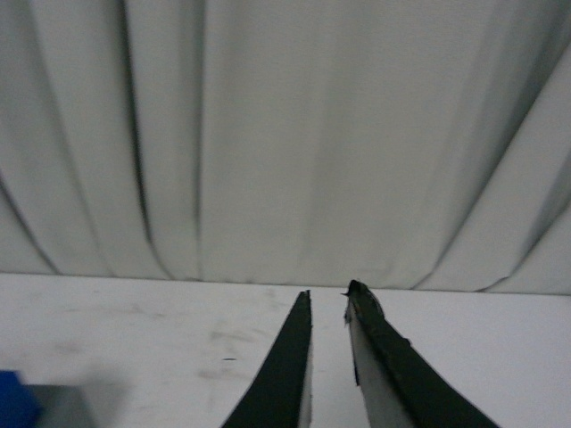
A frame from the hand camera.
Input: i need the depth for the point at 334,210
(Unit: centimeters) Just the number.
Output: 44.6
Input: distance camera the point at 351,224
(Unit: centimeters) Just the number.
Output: 46.2
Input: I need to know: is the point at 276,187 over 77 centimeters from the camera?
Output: No.
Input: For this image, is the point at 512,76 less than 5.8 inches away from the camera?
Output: No.
